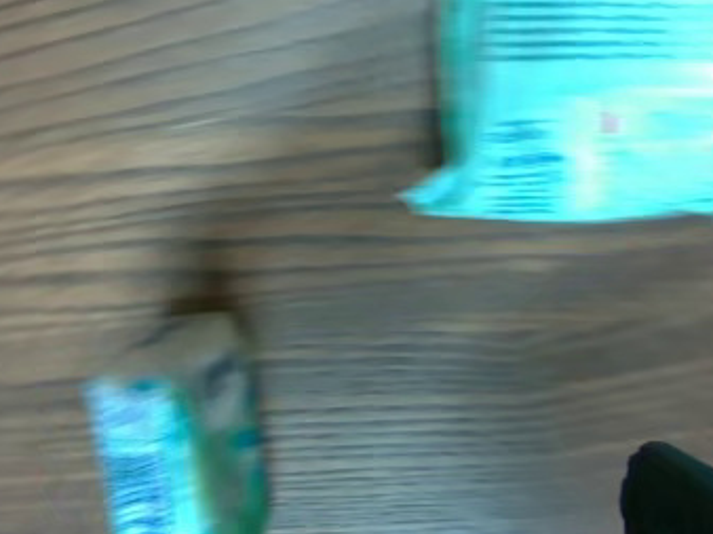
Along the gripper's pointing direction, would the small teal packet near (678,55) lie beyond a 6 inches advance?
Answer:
no
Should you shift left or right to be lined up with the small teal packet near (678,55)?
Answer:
right
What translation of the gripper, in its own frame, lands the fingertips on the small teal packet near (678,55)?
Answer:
3.6 inches right, then 1.6 inches up, then 3.8 inches forward
